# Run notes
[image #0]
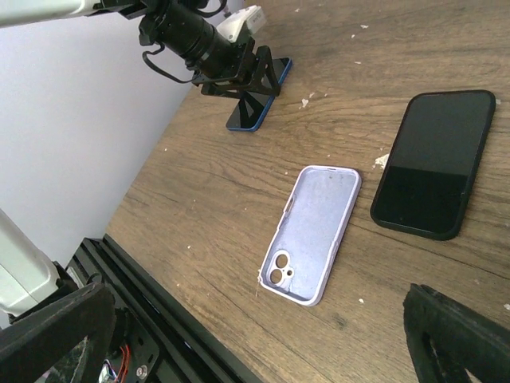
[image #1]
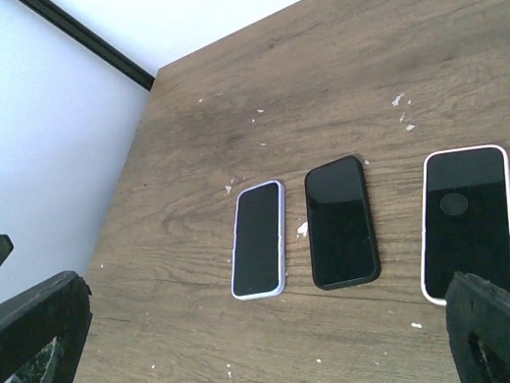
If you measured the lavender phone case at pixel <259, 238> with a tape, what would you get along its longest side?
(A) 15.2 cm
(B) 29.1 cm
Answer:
A
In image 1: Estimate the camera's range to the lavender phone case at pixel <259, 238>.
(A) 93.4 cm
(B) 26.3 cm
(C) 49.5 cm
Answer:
C
